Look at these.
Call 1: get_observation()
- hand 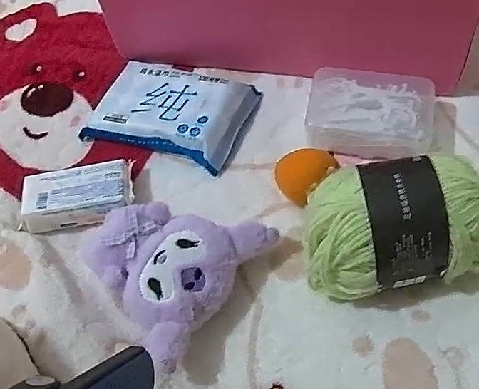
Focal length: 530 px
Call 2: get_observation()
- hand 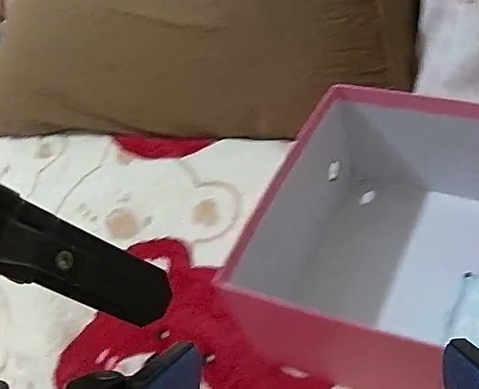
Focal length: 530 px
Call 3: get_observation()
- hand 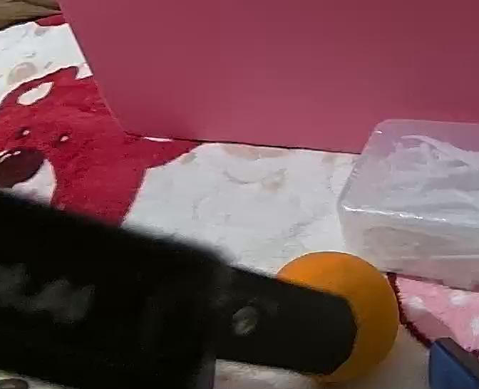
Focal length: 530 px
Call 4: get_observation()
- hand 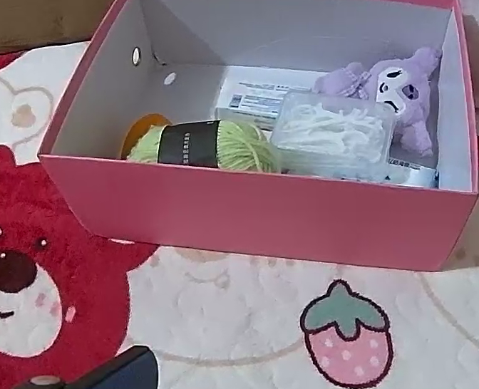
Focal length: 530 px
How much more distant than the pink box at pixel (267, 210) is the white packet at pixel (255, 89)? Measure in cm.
About 12.6 centimetres
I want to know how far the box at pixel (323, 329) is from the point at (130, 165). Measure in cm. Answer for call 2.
About 38.0 centimetres
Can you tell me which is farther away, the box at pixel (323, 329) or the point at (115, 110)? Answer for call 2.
The point at (115, 110)
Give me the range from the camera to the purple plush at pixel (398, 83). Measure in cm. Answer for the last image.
About 43.3 centimetres
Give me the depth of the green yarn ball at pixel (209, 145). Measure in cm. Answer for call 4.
About 37.3 centimetres
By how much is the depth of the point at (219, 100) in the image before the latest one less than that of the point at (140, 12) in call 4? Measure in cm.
21.1 centimetres
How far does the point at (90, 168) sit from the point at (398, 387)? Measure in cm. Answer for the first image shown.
About 25.2 centimetres
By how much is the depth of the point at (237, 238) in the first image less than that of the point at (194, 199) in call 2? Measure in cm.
23.3 centimetres
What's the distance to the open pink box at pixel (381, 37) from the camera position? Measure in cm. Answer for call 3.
About 19.6 centimetres
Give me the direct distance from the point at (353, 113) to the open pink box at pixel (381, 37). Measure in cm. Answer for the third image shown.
About 4.3 centimetres
